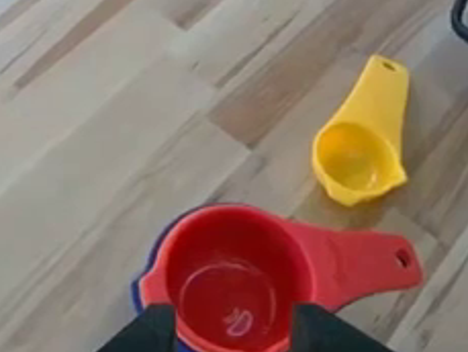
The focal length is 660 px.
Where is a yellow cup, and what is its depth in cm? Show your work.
Position in the image: (356, 142)
Edges: (322, 129), (401, 131)
Span in pixels = sqrt((401 - 322)^2 + (131 - 129)^2) = 79 px
Real span ≈ 5.1 cm
Depth = focal length * real span / span in pixels = 660 * 5.1 / 79 = 42.6 cm
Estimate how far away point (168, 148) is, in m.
0.41
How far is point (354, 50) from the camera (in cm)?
46.5
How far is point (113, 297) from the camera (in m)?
0.37
